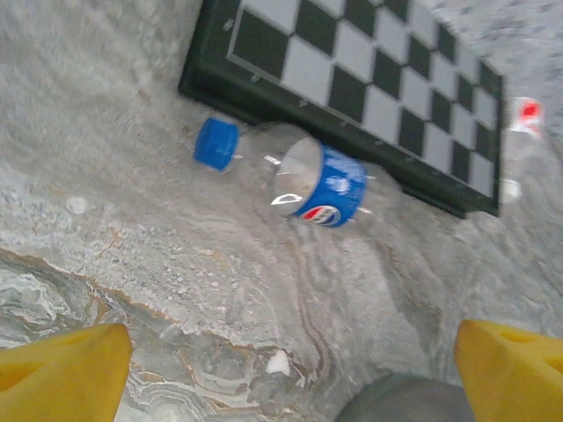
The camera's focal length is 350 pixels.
Operator: I want to know how far the blue-capped bottle located at [303, 180] is from the camera. Report lengths in m.
Robot: approximately 0.226 m
Operator: Where along the depth axis is the point at [113, 301], counting from the camera, in m?
Robot: approximately 0.206 m
Operator: Camera-to-checkerboard located at [369, 80] range, in m?
Robot: approximately 0.287 m
Operator: Can you tell if the point at [252, 288] is closer to the camera than the point at [504, 120]? Answer yes or no.
Robot: yes
Operator: how far away is the blue-capped bottle located at [303, 180] from the checkerboard located at [369, 80]
Report lengths in m.
Robot: approximately 0.123 m
Operator: Could you estimate how far the point at [64, 56] is from the camera, in m?
Robot: approximately 0.203 m
Operator: Let me know the depth of the point at [110, 309]. Report lengths in m.
Robot: approximately 0.205 m
Operator: Which one is closer to the lens, the point at [392, 309] or the point at [334, 19], in this image?
Robot: the point at [334, 19]
